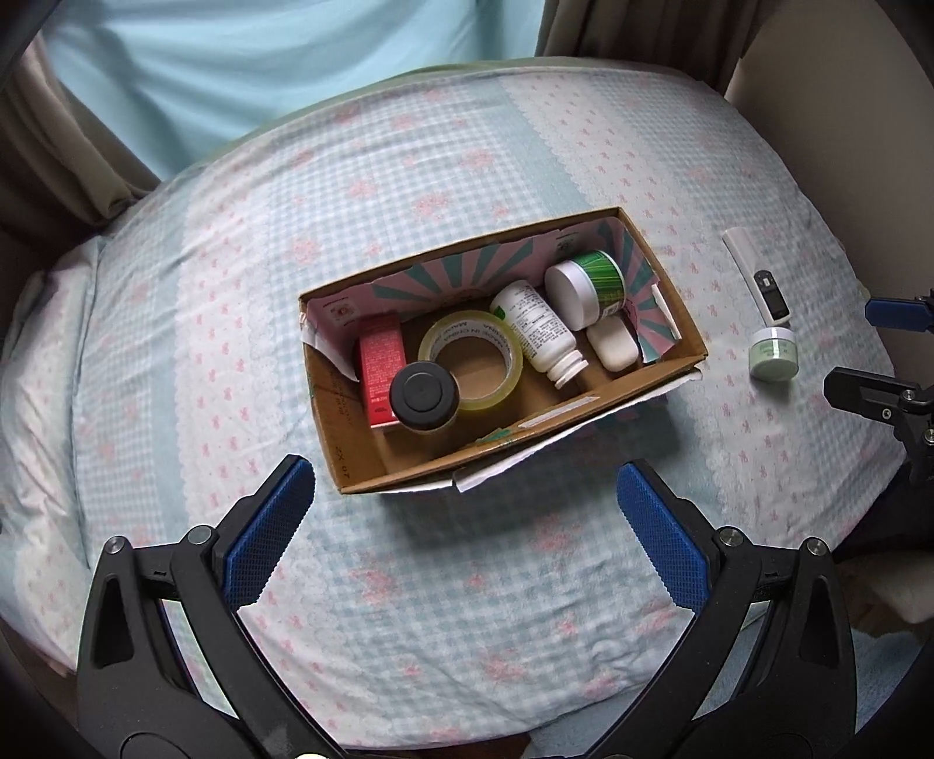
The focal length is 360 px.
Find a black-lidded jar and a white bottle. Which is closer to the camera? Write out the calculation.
Black-lidded jar: pixel (422, 396), depth: about 26.5 cm
White bottle: pixel (540, 336), depth: about 32.5 cm
Compare the depths: 26.5 < 32.5
Closer to the camera: black-lidded jar
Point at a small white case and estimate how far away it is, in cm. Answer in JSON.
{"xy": [612, 348], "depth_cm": 34.7}
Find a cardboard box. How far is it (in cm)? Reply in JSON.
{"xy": [672, 374], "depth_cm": 25.6}
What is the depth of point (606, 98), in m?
0.52
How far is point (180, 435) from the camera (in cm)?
34.8
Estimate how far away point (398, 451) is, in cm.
33.8
